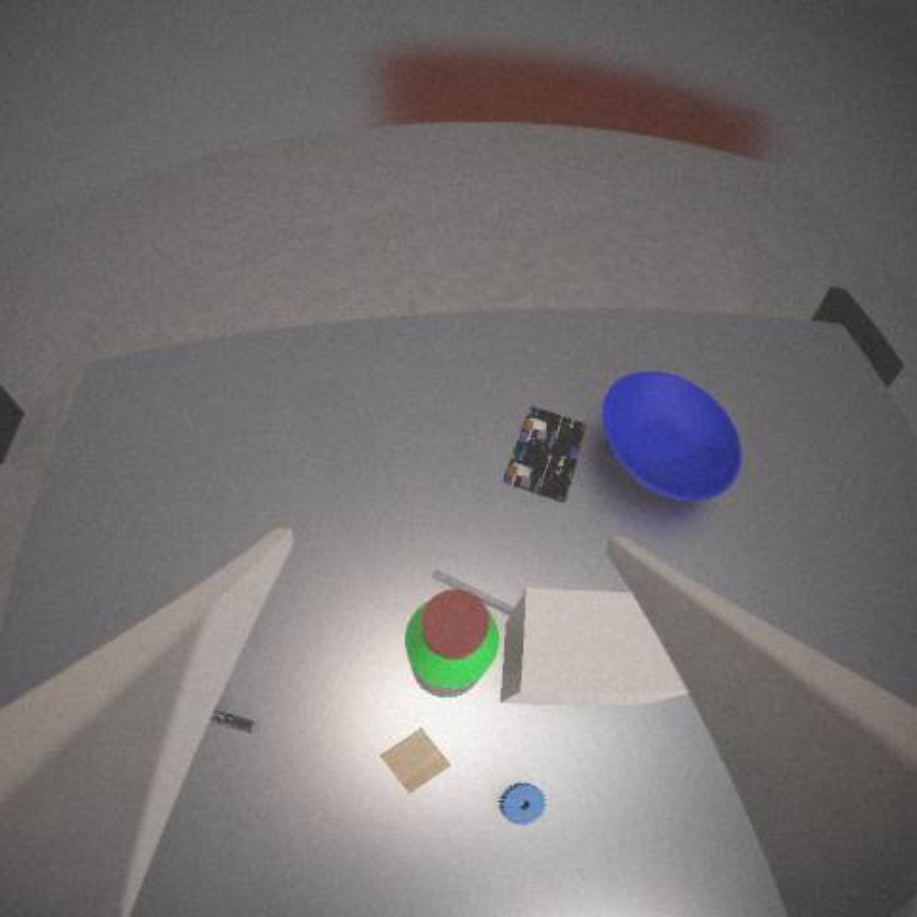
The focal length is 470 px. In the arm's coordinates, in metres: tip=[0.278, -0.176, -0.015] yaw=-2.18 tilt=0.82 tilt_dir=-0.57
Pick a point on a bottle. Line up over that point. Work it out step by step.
Bottle: at (451, 637)
Going straight down, the gripper lands at: (446, 619)
Offset right in the image: about 0.002 m
Offset up in the image: about -0.008 m
Image right, in the arm's axes = (cos(yaw), sin(yaw)) = (cos(-2.18), sin(-2.18)) = (-0.572, -0.820)
Image up, in the arm's axes = (-sin(yaw), cos(yaw)) = (0.820, -0.572)
Move = offset right * image right + offset up * image up = 0.002 * (-0.572, -0.820) + (-0.008) * (0.820, -0.572) = (-0.008, 0.003) m
Target = tip + move = (0.278, -0.176) + (-0.008, 0.003) = (0.270, -0.173) m
Distance to move = sqrt((-0.008)^2 + 0.003^2) = 0.009 m
Already lined up (within 0.02 m)? 0.009 < 0.02, so yes
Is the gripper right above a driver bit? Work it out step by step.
Driver bit: at (463, 585)
Going straight down, the gripper lands at: (446, 619)
Offset right in the image: about 0.014 m
Offset up in the image: about 0.054 m
Image right, in the arm's axes = (cos(yaw), sin(yaw)) = (cos(-2.18), sin(-2.18)) = (-0.572, -0.820)
Image up, in the arm's axes = (-sin(yaw), cos(yaw)) = (0.820, -0.572)
Move = offset right * image right + offset up * image up = 0.014 * (-0.572, -0.820) + 0.054 * (0.820, -0.572) = (0.036, -0.042) m
Target = tip + move = (0.278, -0.176) + (0.036, -0.042) = (0.314, -0.218) m
Distance to move = sqrt(0.036^2 + (-0.042)^2) = 0.055 m
Lined up (within 0.02 m)? 0.055 >= 0.02, so no
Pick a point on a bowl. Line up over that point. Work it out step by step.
Bowl: at (671, 436)
Going straight down, the gripper lands at: (446, 619)
Offset right in the image: about 0.210 m
Offset up in the image: about 0.188 m
Image right, in the arm's axes = (cos(yaw), sin(yaw)) = (cos(-2.18), sin(-2.18)) = (-0.572, -0.820)
Image up, in the arm's axes = (-sin(yaw), cos(yaw)) = (0.820, -0.572)
Move = offset right * image right + offset up * image up = 0.210 * (-0.572, -0.820) + 0.188 * (0.820, -0.572) = (0.034, -0.280) m
Target = tip + move = (0.278, -0.176) + (0.034, -0.280) = (0.312, -0.456) m
Distance to move = sqrt(0.034^2 + (-0.280)^2) = 0.282 m
Already lined up (within 0.02 m)? 0.282 >= 0.02, so no
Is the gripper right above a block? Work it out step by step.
Block: at (415, 761)
Going straight down, the gripper lands at: (446, 619)
Offset right in the image: about -0.013 m
Offset up in the image: about -0.067 m
Image right, in the arm's axes = (cos(yaw), sin(yaw)) = (cos(-2.18), sin(-2.18)) = (-0.572, -0.820)
Image up, in the arm's axes = (-sin(yaw), cos(yaw)) = (0.820, -0.572)
Move = offset right * image right + offset up * image up = -0.013 * (-0.572, -0.820) + (-0.067) * (0.820, -0.572) = (-0.048, 0.049) m
Target = tip + move = (0.278, -0.176) + (-0.048, 0.049) = (0.230, -0.127) m
Distance to move = sqrt((-0.048)^2 + 0.049^2) = 0.069 m
Lined up (within 0.02 m)? 0.069 >= 0.02, so no
